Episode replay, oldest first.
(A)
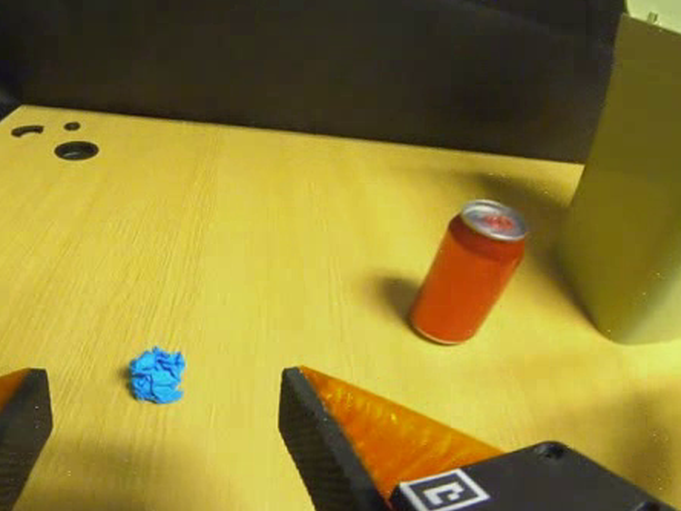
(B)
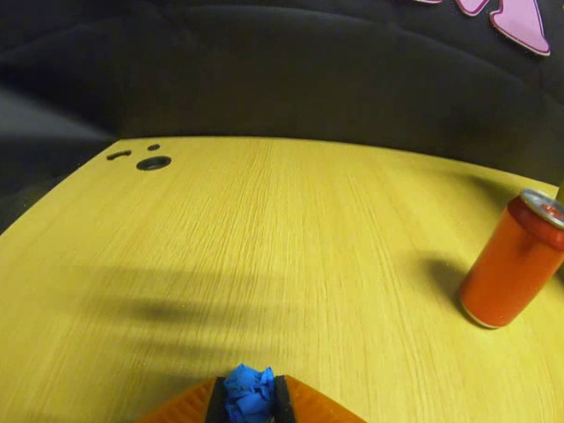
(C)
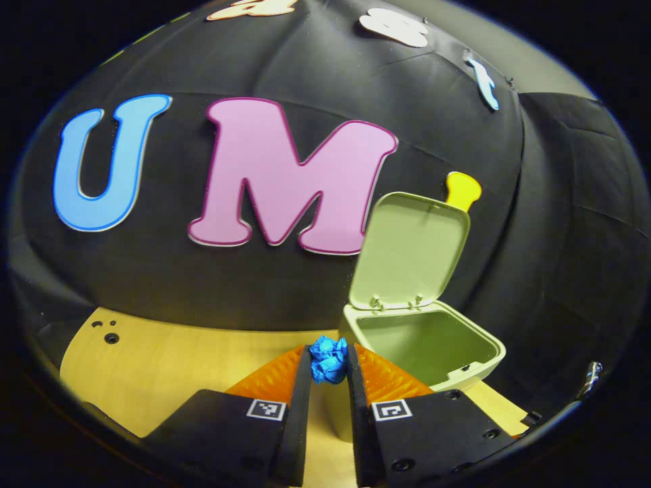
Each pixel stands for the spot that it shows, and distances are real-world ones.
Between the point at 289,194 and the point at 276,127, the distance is 5.6 inches.
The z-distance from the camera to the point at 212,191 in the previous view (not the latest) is 13.2 inches.
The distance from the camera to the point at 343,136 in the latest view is 13.8 inches.
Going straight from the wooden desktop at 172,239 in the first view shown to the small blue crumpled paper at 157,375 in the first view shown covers 6.6 inches.
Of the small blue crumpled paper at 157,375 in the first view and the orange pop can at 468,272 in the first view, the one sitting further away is the orange pop can.
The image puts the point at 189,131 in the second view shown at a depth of 18.9 inches.
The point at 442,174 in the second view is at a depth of 17.4 inches.
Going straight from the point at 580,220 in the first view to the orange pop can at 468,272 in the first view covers 9.0 inches.
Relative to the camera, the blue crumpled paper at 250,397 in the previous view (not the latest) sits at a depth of 4.2 inches.
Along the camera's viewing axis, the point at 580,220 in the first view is 19.4 inches out.
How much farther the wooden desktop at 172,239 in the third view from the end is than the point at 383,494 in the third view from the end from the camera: 12.3 inches.
